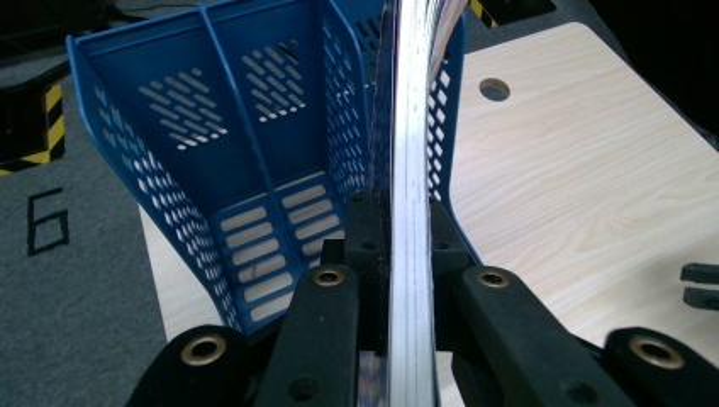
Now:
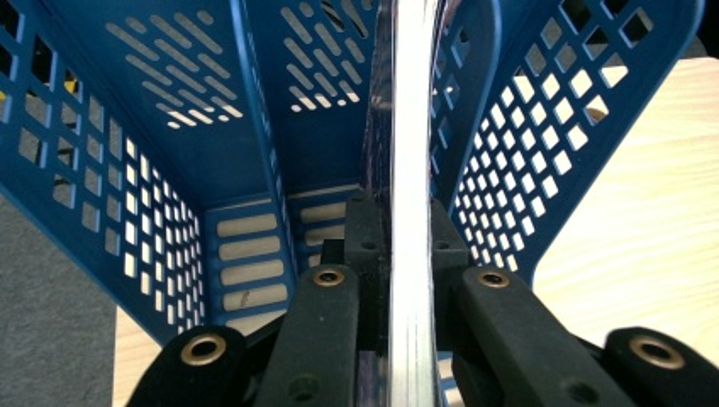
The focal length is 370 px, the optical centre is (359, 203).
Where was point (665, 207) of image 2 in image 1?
[555, 140]
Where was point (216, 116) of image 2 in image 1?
[209, 135]
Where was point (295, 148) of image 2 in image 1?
[268, 149]
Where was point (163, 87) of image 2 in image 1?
[174, 121]
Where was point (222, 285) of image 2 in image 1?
[235, 266]
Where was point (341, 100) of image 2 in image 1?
[293, 108]
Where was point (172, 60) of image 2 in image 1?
[178, 102]
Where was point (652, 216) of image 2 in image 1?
[546, 148]
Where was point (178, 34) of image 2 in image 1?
[182, 85]
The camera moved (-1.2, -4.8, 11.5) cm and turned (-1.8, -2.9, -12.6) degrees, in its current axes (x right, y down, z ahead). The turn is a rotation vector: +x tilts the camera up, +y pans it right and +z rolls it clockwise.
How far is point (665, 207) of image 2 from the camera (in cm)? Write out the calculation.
In image 1: (555, 140)
Lens distortion: small
With the camera's turn undone = (555, 140) rotated by (1.8, 2.9, 12.6) degrees = (591, 174)
Shift in x = 591 − 665 = -74 px
Pixels from centre = 591 − 359 = 232 px
Depth = (focal length × move right − pixels from centre × move ahead) ÷ shift = (370 × (-1.2) − 232 × 11.5) ÷ (-74) = (-444 − 2668) ÷ (-74) = -3112 ÷ (-74) = 42.1 cm
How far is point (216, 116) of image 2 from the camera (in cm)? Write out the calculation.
In image 1: (209, 135)
Lens distortion: small
With the camera's turn undone = (209, 135) rotated by (1.8, 2.9, 12.6) degrees = (249, 95)
Shift in x = 249 − 216 = 33 px
Pixels from centre = 249 − 359 = -110 px
Depth = (focal length × move right − pixels from centre × move ahead) ÷ shift = (370 × (-1.2) − (-110) × 11.5) ÷ 33 = (-444 − (-1265)) ÷ 33 = 821 ÷ 33 = 24.9 cm
